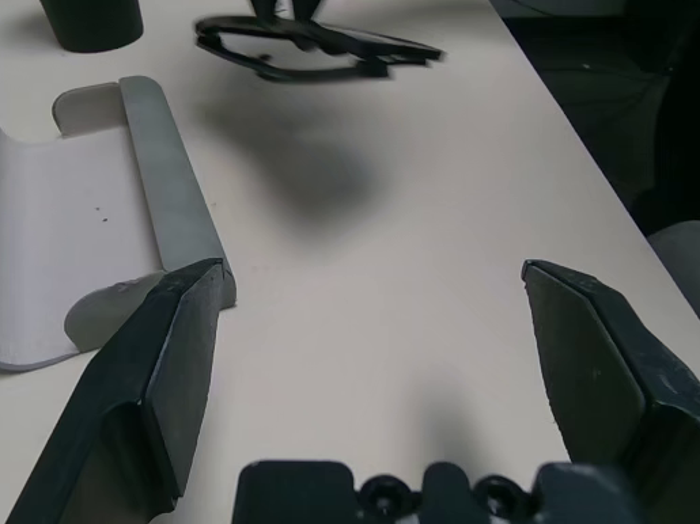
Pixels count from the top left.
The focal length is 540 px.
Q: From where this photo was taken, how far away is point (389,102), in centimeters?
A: 30.3 centimeters
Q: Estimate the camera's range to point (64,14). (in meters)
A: 0.339 meters
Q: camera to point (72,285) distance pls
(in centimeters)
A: 20.1 centimeters
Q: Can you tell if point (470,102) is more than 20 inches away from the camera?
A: No
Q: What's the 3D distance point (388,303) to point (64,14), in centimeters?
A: 30.4 centimeters
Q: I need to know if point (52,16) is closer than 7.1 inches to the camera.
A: No
